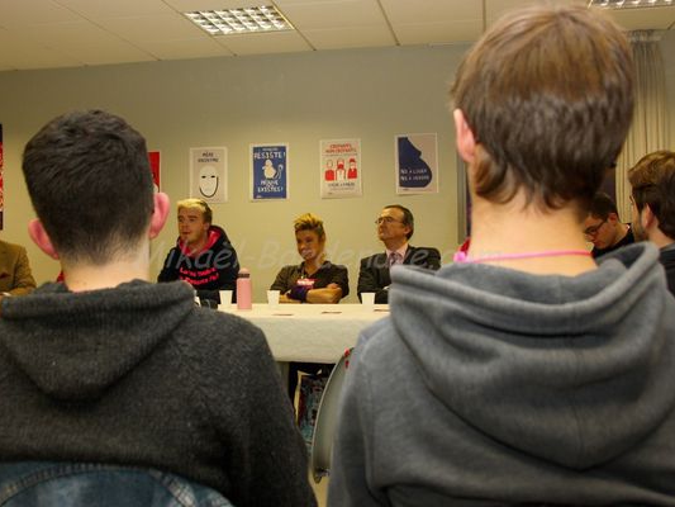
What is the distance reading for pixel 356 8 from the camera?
4867mm

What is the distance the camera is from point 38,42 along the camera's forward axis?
556 cm

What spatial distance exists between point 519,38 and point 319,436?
2108 millimetres

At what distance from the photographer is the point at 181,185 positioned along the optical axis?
6263 mm

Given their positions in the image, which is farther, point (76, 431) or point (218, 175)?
point (218, 175)

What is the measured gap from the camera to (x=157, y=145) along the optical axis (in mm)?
6286

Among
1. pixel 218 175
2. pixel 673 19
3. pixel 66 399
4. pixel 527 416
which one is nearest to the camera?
pixel 527 416

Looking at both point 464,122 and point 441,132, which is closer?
point 464,122

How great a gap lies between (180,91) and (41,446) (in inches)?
229

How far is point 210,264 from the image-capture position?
4.50 meters

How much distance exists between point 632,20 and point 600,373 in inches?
212

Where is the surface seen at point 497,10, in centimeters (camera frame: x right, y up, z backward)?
(119, 181, -500)

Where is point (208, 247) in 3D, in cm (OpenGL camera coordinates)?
(-90, 4, -458)

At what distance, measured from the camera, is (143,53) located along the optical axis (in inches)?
235

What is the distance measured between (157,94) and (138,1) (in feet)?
5.44

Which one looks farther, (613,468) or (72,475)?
(72,475)

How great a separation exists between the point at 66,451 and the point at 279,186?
5372 millimetres

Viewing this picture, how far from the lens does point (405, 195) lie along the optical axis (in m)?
5.88

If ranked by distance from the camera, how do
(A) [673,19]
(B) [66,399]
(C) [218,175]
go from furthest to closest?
(C) [218,175]
(A) [673,19]
(B) [66,399]

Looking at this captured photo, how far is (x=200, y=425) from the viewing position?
0.86 meters

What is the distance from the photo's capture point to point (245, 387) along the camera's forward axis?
0.90 metres

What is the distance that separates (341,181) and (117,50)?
2299 millimetres

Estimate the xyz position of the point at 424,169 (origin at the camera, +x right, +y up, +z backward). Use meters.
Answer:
(0.76, 0.74, -5.84)
